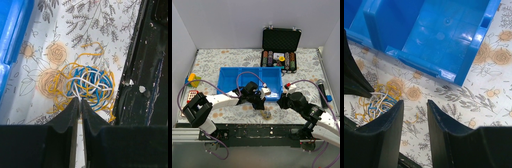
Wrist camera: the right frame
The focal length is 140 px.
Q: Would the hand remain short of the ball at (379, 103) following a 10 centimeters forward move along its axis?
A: Nope.
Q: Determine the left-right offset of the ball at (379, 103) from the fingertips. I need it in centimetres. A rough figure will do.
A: Left: 8 centimeters.
